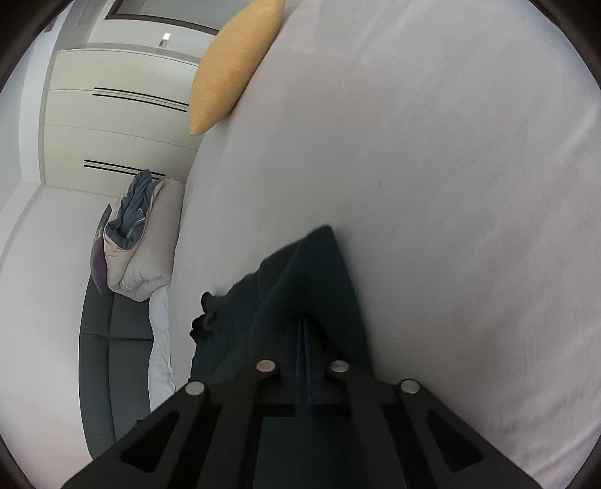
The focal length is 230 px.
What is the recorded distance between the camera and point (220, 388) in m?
0.07

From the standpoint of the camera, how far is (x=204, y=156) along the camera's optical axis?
26.71 inches

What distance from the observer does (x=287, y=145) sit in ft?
0.57

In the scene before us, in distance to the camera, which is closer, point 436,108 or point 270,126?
point 436,108

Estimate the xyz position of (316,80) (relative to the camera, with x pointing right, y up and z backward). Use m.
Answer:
(0.013, 0.147, -0.148)

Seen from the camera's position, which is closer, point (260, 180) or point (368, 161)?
point (368, 161)

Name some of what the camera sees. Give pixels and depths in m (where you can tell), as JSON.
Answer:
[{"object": "grey sofa", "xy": [109, 357]}, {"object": "sweater", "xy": [319, 271]}, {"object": "wardrobe", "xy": [113, 113]}, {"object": "rolled pale duvet", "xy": [139, 245], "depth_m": 0.955}, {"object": "yellow pillow", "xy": [233, 68], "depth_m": 0.356}]

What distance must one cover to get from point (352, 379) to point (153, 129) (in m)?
2.13

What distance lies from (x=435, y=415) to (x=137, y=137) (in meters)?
2.21

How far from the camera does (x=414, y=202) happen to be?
7.4 cm

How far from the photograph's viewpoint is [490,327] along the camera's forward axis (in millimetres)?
46

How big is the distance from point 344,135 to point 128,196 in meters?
1.32

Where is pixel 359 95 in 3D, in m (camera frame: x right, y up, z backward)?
(0.033, 0.092, -0.103)

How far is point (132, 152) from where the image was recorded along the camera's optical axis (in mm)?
1437

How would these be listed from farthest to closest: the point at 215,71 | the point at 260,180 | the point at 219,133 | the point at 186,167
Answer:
the point at 186,167 → the point at 219,133 → the point at 215,71 → the point at 260,180

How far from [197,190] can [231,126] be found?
0.967 ft

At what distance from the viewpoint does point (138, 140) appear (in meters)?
1.40

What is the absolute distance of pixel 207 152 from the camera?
63.8 centimetres
